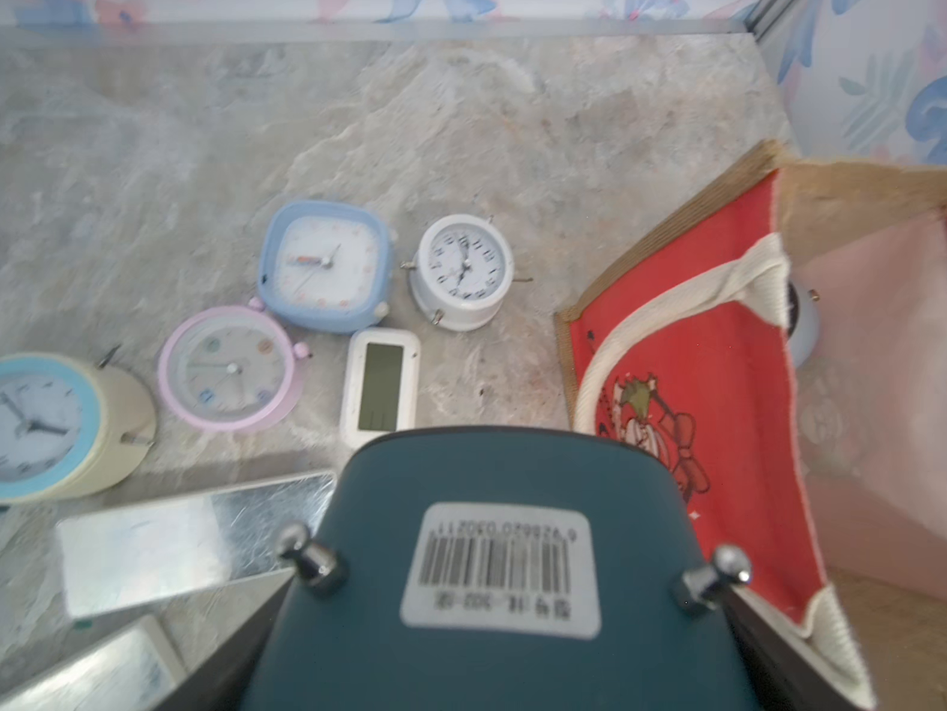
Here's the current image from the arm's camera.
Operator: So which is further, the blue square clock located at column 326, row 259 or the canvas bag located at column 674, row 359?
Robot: blue square clock
